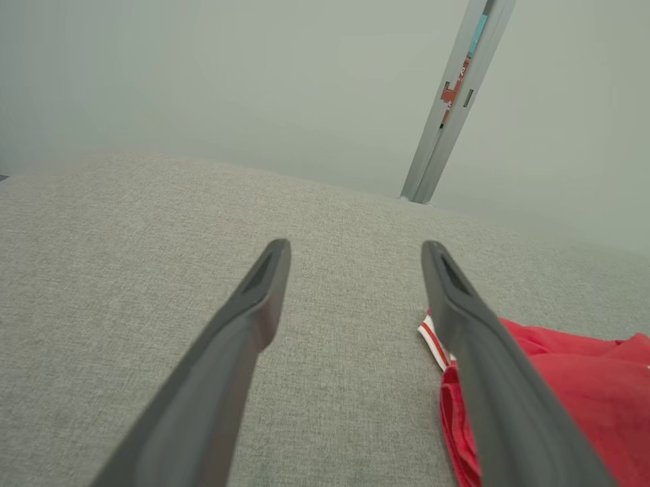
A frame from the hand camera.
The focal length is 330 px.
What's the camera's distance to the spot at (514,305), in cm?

29.2

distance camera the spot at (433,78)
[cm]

61.6

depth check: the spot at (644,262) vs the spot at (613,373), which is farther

spot at (644,262)

